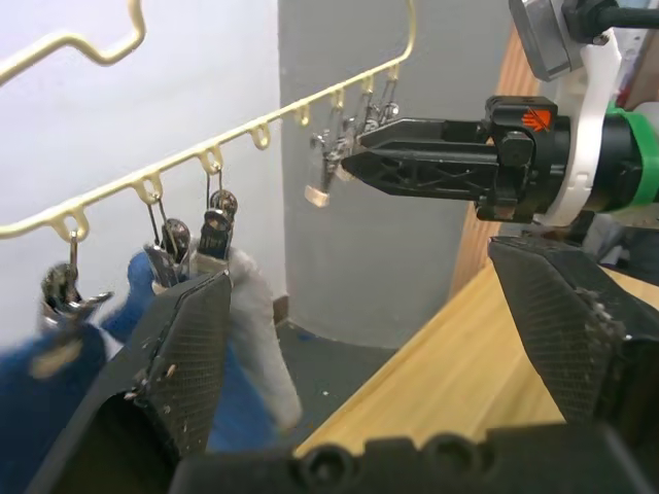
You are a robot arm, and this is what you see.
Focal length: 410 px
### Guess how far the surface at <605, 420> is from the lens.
Somewhere near 6.5 centimetres.

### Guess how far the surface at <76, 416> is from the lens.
Somewhere near 6.0 centimetres.

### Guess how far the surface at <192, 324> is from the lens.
Somewhere near 8.0 centimetres.

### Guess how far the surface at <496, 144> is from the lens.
Somewhere near 18.9 centimetres.

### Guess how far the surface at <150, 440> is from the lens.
Somewhere near 6.6 centimetres.

